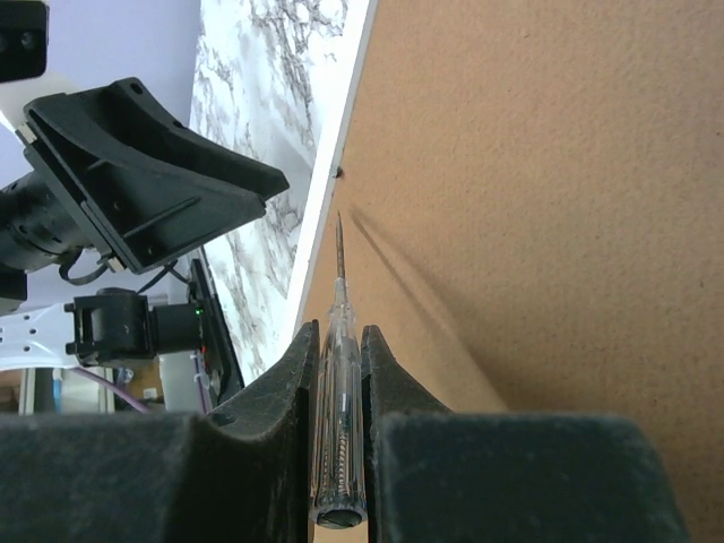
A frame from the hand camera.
what is distance of the point at 221,321 to the camera
(in mm) -> ~530 mm
What's the additional depth of the point at 481,154 compared with the point at 658,316? (in mm) -> ~42 mm
How far away from the viewer does the point at 592,389 sit? (in mm) -> ~114 mm
how much further is the point at 406,141 than the point at 544,388 from the cam
(in mm) -> ~46 mm
What distance is there between the point at 592,389 and the point at 406,141? (in mm) -> ~108 mm
